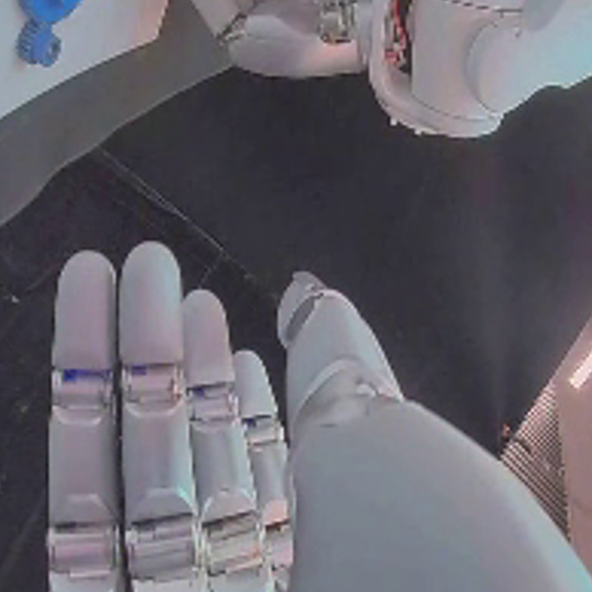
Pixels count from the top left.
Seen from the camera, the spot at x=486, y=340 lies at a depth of 45 inches.
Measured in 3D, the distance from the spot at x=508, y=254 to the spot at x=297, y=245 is 23 inches.
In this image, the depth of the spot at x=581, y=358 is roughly 85 inches.
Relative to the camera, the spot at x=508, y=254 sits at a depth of 42 inches.
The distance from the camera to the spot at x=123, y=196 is 39 inches.
